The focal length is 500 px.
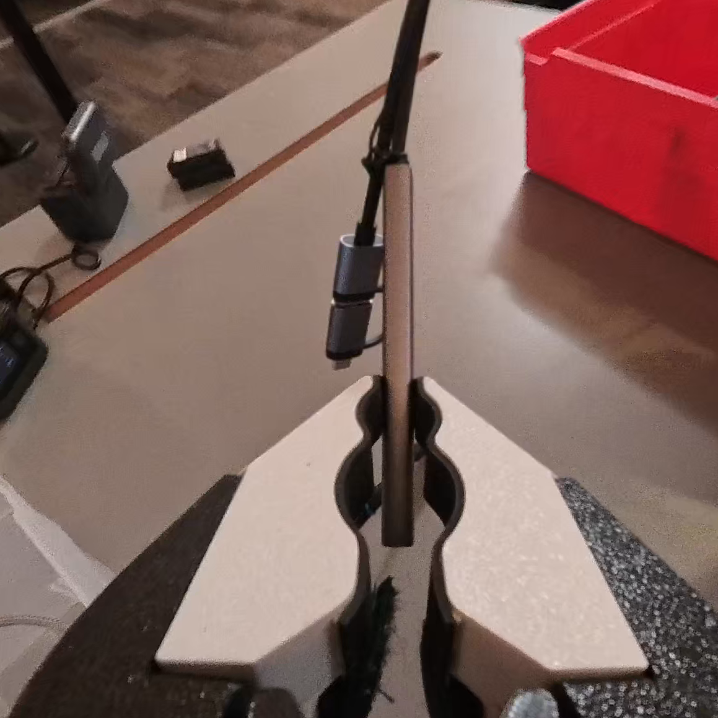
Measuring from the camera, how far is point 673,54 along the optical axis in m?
0.50

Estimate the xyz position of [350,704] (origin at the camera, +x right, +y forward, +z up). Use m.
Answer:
(-0.003, 0.218, -0.169)

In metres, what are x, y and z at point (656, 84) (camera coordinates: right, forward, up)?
(0.193, 0.335, 0.169)

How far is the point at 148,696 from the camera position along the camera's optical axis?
57 mm

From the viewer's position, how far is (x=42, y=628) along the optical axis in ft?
0.89

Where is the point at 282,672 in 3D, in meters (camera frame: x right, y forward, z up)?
(-0.010, 0.060, -0.041)

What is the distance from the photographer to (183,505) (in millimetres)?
310

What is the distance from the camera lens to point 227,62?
267.8 centimetres

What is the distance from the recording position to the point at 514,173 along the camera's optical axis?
48.1 cm

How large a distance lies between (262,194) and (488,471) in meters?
0.48

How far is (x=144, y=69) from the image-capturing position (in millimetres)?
2785

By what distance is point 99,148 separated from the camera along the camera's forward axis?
1.596ft

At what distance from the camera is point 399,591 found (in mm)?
250
